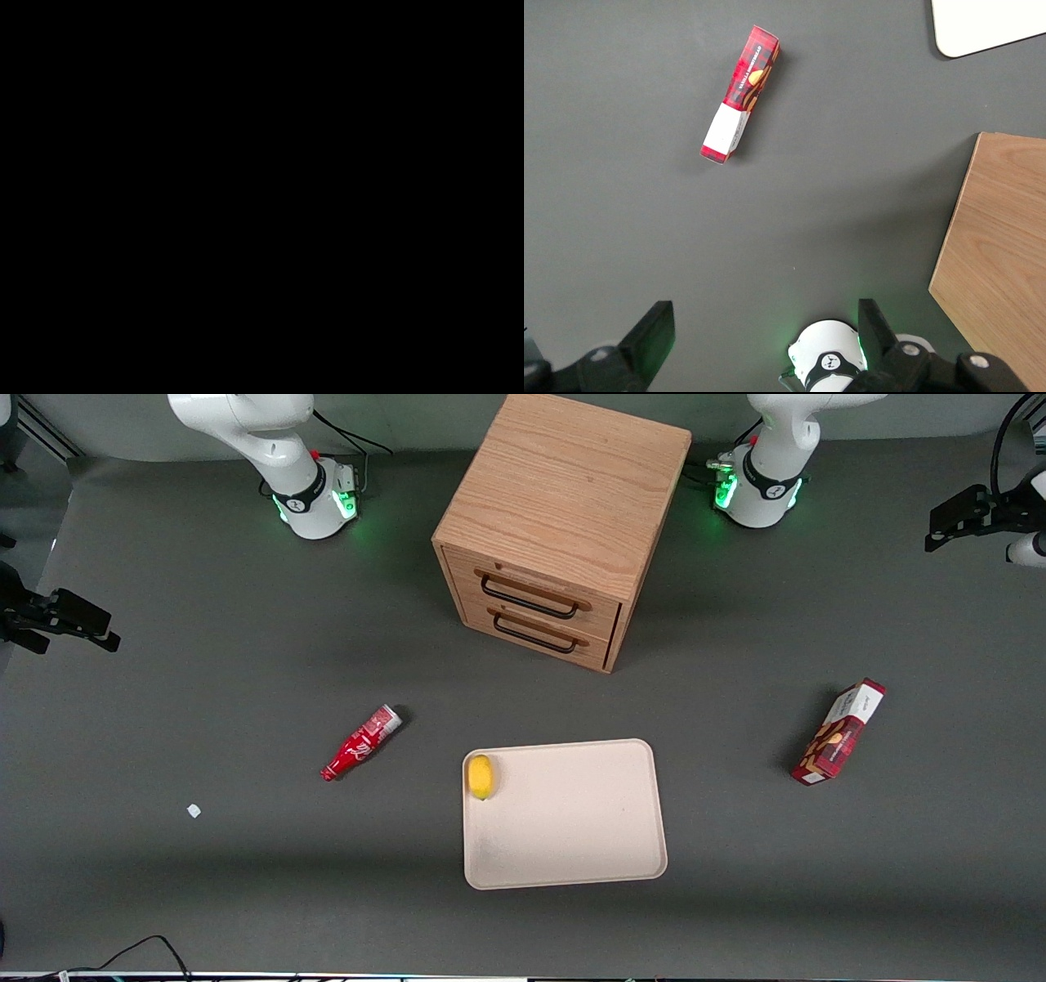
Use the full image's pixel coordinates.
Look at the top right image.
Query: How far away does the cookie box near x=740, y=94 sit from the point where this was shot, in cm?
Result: It's about 48 cm away.
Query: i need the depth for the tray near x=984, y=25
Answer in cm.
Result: Estimated at 54 cm.
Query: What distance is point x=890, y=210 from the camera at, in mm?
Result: Point x=890, y=210 sits about 650 mm away.
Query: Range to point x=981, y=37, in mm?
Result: That's 546 mm.
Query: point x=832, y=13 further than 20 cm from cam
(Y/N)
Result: Y
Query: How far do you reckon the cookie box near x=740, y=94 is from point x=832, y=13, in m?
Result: They're about 0.23 m apart.
